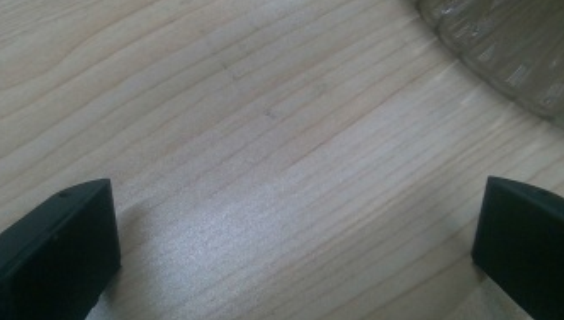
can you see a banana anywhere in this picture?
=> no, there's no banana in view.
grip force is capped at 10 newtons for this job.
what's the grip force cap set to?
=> 10 newtons
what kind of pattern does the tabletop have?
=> it has a light wood grain with streaks running diagonally.
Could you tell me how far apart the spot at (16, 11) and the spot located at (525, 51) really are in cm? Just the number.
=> 17.4
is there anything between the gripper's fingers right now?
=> the gripper is open and isn't holding anything.
